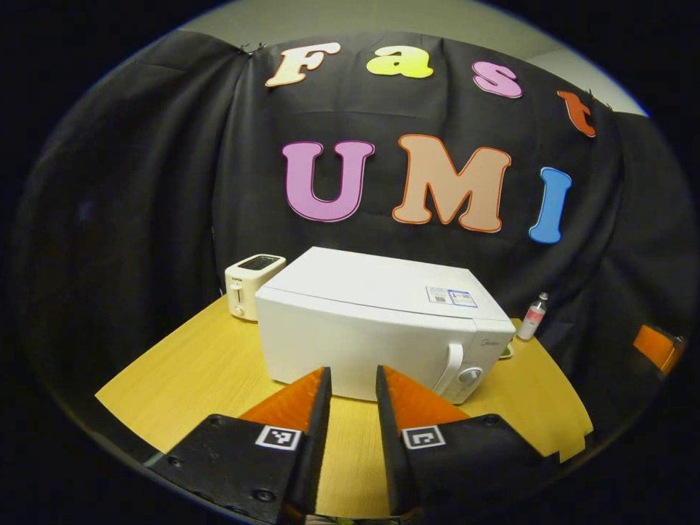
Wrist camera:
Using depth, how far is the microwave oven at pixel column 382, row 321 from the point at column 313, row 270?
A: 16.1 inches B: 24.1 inches C: 7.2 inches D: 10.7 inches
C
How much distance separates the camera from the microwave oven at pixel column 382, row 321?
A: 11.5 inches B: 19.0 inches
A
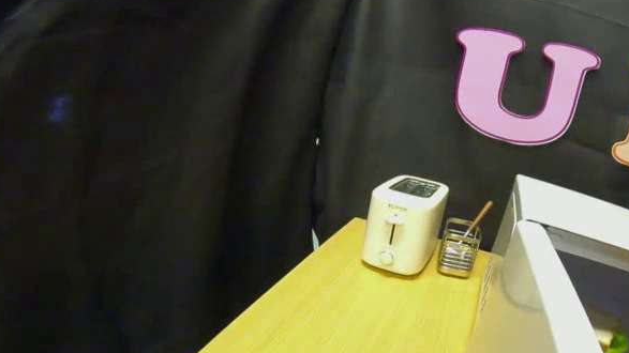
Using depth, how far is the white toaster at pixel column 405, row 225 from the point at column 326, row 315?
A: 8.9 inches B: 4.4 inches
A
How much distance separates the camera from the white toaster at pixel column 405, row 225?
A: 15.3 inches B: 33.6 inches C: 49.7 inches D: 22.7 inches
D
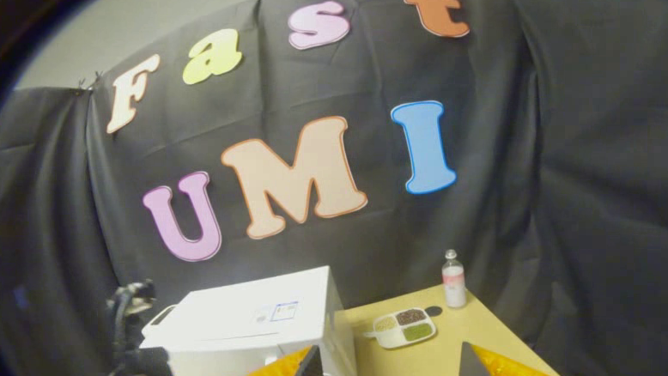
Using depth, how far is the small bottle at pixel column 452, row 279 from the point at column 535, row 141?
A: 49.8 inches B: 23.0 inches C: 10.6 inches D: 4.9 inches
B
How much distance separates the camera from the small bottle at pixel column 452, row 279?
A: 25.4 inches B: 17.7 inches
A
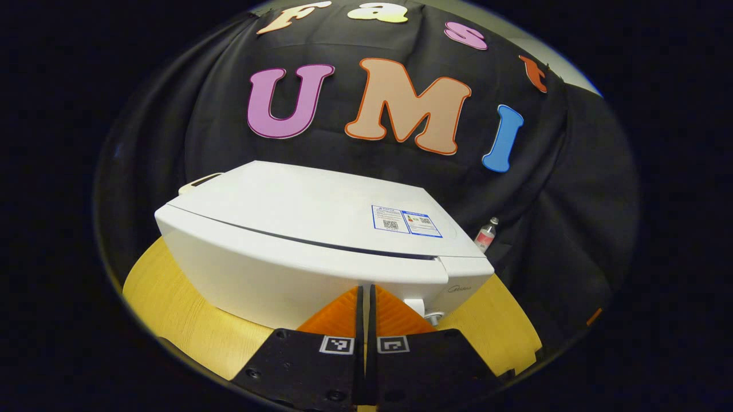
Using depth, how far is the white microwave at pixel column 310, row 229 from the point at column 360, row 216?
A: 4.4 inches B: 2.5 inches
B
How much distance separates the camera from the white microwave at pixel column 310, row 229?
A: 6.5 inches B: 13.1 inches
A
